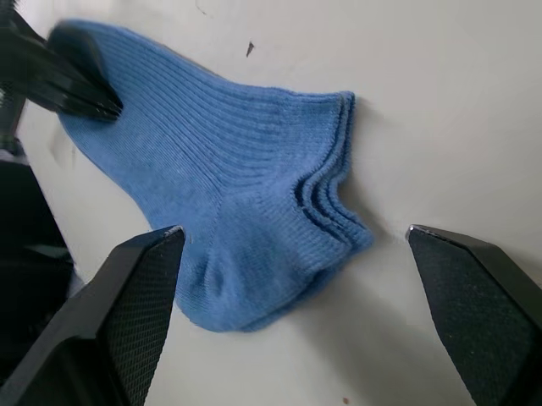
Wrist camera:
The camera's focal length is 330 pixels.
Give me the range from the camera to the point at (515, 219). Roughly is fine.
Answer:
3 in
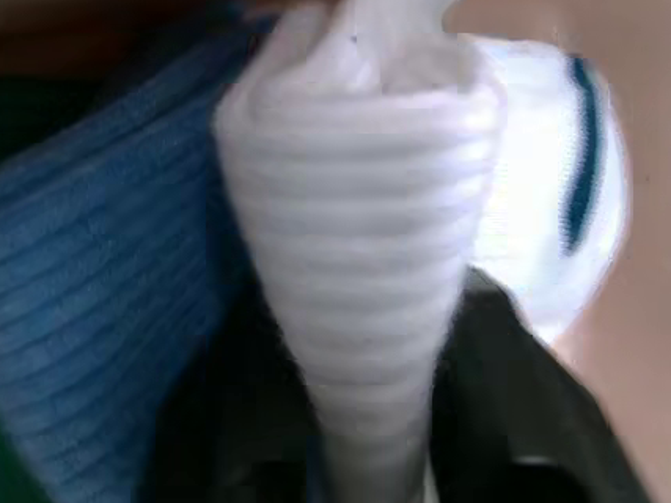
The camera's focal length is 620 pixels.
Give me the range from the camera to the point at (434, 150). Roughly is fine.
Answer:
2 in
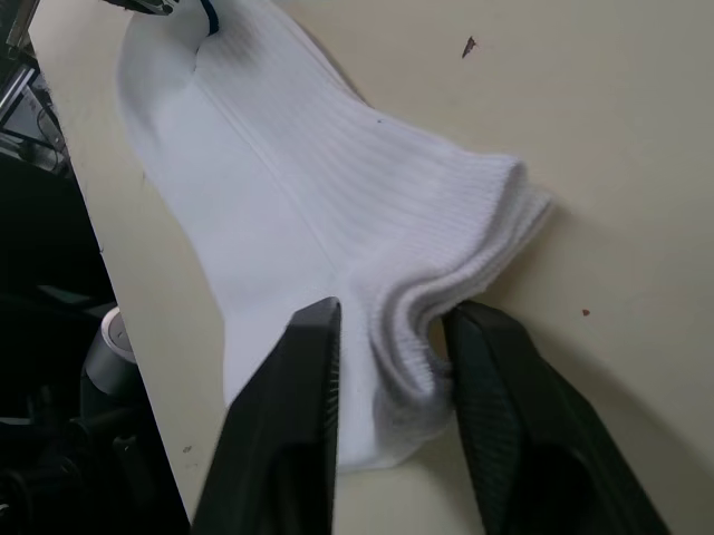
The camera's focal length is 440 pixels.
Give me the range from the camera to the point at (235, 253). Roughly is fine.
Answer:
6 in
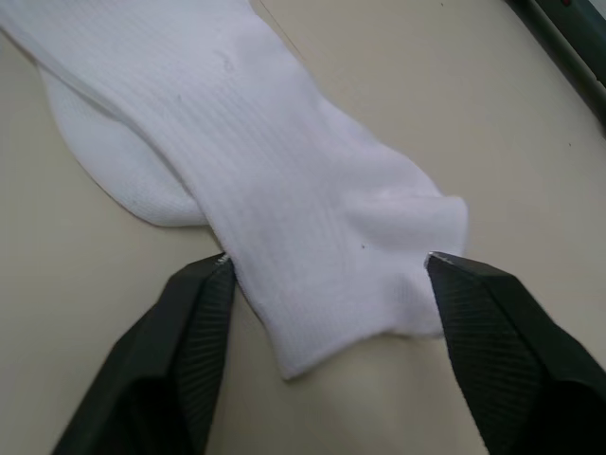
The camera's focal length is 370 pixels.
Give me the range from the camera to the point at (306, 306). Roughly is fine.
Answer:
4 in
